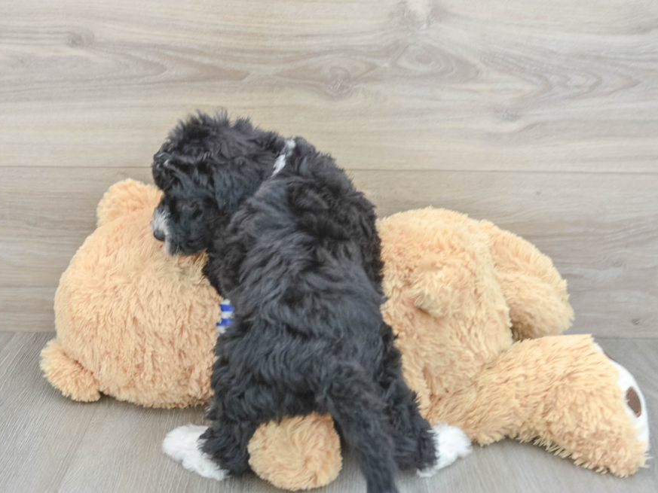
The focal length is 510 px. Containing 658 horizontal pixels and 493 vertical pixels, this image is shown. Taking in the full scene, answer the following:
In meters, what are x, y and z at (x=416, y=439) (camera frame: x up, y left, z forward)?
(-0.24, -0.11, 0.63)

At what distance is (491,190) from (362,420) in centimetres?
53

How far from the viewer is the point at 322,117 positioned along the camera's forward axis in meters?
0.85

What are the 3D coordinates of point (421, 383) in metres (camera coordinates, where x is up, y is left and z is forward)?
(-0.19, -0.13, 0.71)

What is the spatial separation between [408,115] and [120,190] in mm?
496

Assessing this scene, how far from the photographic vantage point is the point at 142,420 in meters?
0.77

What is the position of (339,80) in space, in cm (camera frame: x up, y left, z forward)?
(27, -2, 83)

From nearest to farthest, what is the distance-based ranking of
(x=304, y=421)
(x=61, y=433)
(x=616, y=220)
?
(x=304, y=421) → (x=61, y=433) → (x=616, y=220)

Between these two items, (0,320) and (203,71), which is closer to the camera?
(203,71)

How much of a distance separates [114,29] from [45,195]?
0.32 m

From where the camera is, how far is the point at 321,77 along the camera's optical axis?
2.73 feet

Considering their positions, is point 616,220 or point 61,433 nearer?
point 61,433

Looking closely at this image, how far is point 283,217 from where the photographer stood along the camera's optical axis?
1.88 ft

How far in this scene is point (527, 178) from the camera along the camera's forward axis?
890 mm

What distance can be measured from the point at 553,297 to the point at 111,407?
720mm

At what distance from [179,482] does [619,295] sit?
837 mm

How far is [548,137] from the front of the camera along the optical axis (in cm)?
87

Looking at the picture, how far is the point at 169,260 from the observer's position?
2.39ft

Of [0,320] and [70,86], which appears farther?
[0,320]

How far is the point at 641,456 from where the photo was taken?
0.67 metres

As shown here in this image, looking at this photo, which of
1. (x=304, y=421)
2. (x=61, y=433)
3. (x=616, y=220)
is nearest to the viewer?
(x=304, y=421)

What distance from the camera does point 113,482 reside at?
0.66m

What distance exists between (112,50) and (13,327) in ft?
1.90
